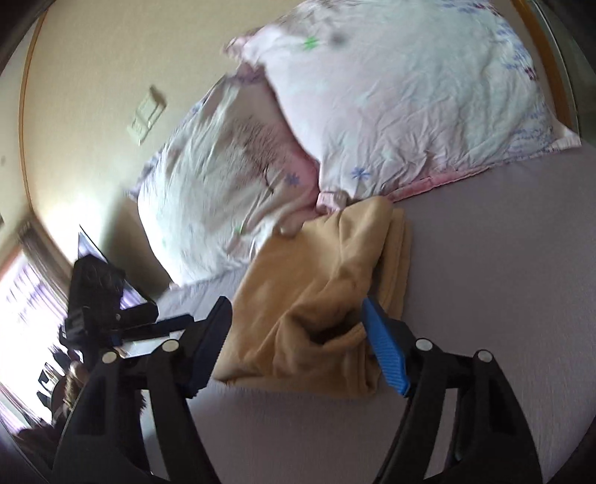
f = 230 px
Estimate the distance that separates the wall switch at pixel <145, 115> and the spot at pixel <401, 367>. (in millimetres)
780 millimetres
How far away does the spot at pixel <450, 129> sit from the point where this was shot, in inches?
8.7 inches
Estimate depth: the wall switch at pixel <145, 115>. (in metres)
0.498 metres
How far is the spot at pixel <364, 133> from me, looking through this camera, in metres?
0.275 metres
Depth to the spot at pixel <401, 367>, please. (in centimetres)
6.6 centimetres
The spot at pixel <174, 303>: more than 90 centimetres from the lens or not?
nope
